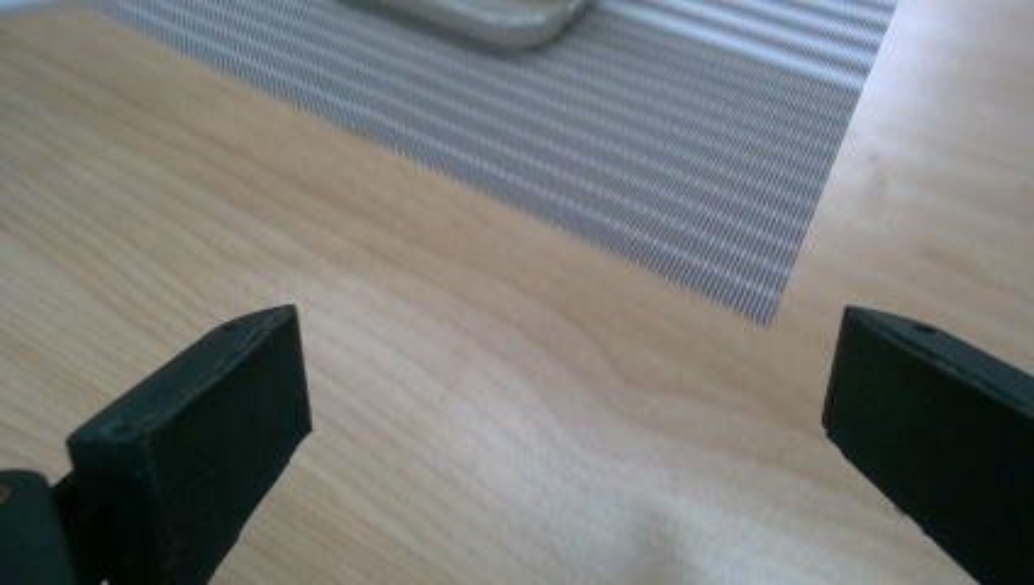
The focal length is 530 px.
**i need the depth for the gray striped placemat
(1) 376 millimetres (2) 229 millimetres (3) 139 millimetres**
2

